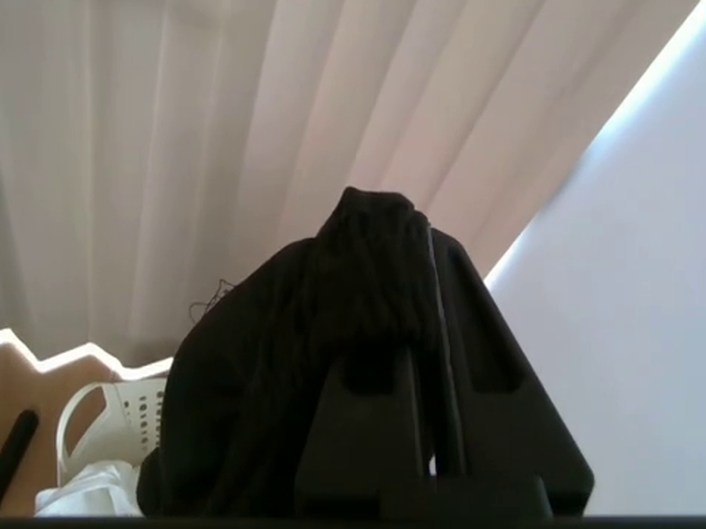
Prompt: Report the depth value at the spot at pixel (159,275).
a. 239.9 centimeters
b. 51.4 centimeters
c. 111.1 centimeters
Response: c. 111.1 centimeters

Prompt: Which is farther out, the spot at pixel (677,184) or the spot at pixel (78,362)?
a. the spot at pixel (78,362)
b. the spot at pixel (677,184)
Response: a. the spot at pixel (78,362)

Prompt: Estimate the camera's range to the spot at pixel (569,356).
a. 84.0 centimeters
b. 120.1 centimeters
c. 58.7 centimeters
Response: a. 84.0 centimeters

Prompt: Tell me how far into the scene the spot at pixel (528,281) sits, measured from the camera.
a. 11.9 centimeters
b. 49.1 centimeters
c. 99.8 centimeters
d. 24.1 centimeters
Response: c. 99.8 centimeters

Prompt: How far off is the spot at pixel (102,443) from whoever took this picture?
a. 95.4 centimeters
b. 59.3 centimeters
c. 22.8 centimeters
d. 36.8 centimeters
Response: a. 95.4 centimeters

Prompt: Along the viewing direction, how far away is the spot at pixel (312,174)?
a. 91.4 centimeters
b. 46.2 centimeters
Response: a. 91.4 centimeters

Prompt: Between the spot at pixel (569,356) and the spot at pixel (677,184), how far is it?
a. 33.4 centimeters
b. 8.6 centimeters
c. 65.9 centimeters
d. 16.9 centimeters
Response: a. 33.4 centimeters

